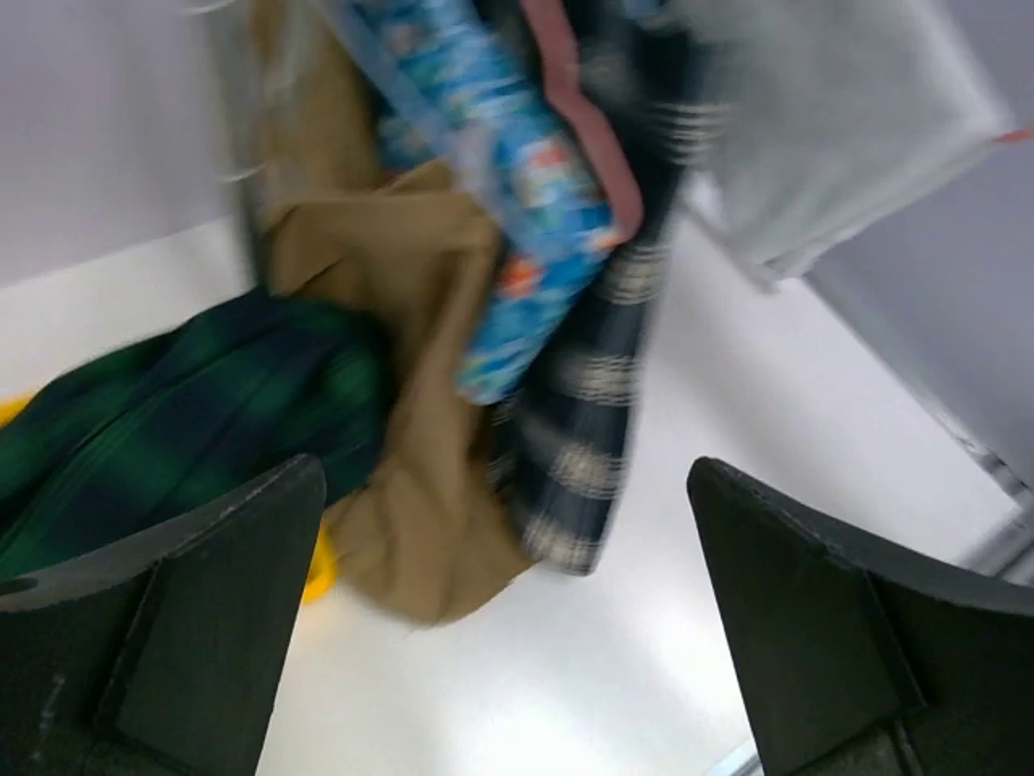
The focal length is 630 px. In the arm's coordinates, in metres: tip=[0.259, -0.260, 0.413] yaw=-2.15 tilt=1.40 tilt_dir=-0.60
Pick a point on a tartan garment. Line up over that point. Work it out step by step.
Tartan garment: pixel (159, 427)
Spot straight below the gripper: (442, 675)
Error right in the image ~ -0.194 m
Error up in the image ~ 0.122 m
Image right, in the arm's axes = (cos(yaw), sin(yaw)) = (cos(-2.15), sin(-2.15)) = (-0.547, -0.837)
Image up, in the arm's axes = (-sin(yaw), cos(yaw)) = (0.837, -0.547)
Move = error right * image right + error up * image up = -0.194 * (-0.547, -0.837) + 0.122 * (0.837, -0.547) = (0.208, 0.096) m
Goal = tip + move = (0.259, -0.260) + (0.208, 0.096) = (0.467, -0.164) m
Length of the move = sqrt(0.208**2 + 0.096**2) = 0.229 m
Lined up before the move (within 0.02 m)? 0.229 >= 0.02, so no
